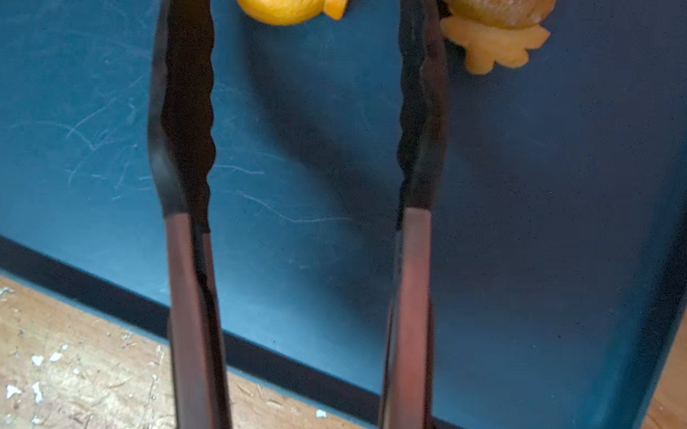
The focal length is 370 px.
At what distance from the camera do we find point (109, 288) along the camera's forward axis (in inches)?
5.90

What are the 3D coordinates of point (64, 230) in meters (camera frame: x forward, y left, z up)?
(0.149, 0.122, -0.007)

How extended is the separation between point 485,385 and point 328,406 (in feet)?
0.241

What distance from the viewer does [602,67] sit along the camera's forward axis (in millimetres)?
183

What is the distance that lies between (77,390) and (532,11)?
0.787 feet

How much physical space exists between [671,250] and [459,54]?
0.128 metres

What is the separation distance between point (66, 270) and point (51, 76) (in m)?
0.079

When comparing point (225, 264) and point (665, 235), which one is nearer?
point (225, 264)

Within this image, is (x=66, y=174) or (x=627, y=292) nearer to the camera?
(x=66, y=174)

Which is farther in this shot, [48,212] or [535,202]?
[535,202]

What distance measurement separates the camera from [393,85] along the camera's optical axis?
0.551 ft

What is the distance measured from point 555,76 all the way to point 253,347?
0.178 m

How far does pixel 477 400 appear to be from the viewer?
17.2 cm

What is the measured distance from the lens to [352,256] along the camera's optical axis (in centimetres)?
16.5

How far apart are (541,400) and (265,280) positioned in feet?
0.448

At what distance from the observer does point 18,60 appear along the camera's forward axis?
14.7 centimetres

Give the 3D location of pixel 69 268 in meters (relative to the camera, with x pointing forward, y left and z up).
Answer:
(0.149, 0.120, -0.022)

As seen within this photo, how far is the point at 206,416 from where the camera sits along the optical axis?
70mm

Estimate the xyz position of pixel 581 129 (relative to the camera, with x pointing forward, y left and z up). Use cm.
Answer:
(18.1, -10.7, 3.6)

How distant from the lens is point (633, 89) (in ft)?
0.606

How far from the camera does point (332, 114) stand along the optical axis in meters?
0.164
